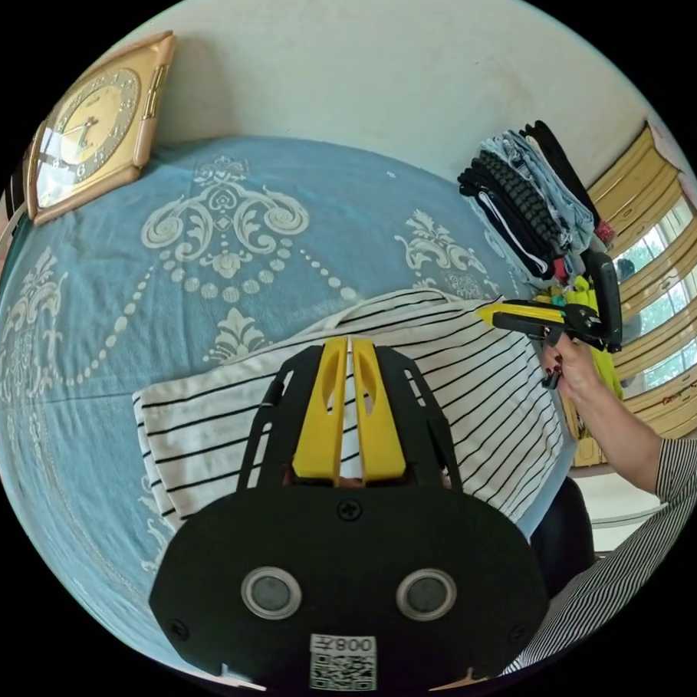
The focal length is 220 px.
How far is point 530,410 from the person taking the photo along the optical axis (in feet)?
1.031

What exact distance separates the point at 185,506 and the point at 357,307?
26.3 cm

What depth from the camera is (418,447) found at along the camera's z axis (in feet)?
0.222

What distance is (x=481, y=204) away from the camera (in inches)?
22.09

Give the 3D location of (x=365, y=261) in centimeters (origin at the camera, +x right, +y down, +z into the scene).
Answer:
(2.5, -12.6, 29.9)

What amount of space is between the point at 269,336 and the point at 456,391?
0.804 ft

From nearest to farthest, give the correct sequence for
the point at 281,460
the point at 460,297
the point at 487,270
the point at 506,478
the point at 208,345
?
1. the point at 281,460
2. the point at 208,345
3. the point at 506,478
4. the point at 460,297
5. the point at 487,270

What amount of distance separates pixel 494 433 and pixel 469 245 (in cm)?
43.5

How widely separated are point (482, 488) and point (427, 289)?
0.304 meters

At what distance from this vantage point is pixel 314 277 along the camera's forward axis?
0.261 m

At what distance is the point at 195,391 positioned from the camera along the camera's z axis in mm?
159

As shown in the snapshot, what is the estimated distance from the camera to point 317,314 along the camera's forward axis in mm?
245

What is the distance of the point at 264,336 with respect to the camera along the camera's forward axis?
0.216m

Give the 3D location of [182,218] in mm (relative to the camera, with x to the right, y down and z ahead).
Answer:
(-240, -187, 222)

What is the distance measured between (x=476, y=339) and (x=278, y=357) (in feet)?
0.999

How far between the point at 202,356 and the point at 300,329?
10.7cm

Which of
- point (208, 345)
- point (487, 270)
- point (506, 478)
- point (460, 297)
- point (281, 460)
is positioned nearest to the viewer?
point (281, 460)

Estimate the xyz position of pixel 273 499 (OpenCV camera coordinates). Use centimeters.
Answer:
(-2.0, 4.1, 4.8)

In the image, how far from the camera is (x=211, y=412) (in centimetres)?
15.8

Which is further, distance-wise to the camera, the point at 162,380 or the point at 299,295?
the point at 299,295

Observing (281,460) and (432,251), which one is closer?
(281,460)

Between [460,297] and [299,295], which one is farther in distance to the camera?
[460,297]

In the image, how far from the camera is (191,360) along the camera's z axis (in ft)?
0.591
